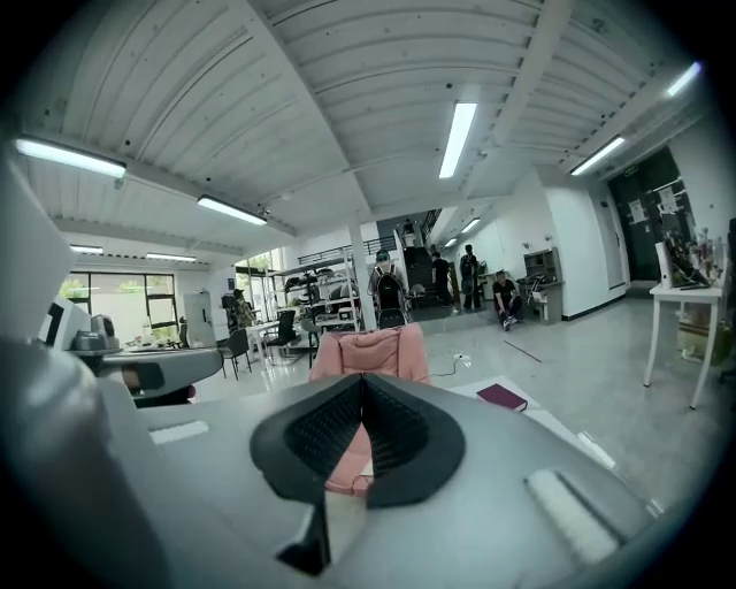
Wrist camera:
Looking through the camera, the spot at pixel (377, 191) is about 279.0 cm away.
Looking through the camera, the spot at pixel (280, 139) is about 139.0 cm away.
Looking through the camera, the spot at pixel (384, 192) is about 286.0 cm away.
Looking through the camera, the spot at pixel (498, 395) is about 66.1 cm away.
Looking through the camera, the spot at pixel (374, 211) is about 335.8 cm away.
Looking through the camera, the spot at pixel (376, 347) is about 96.2 cm away.
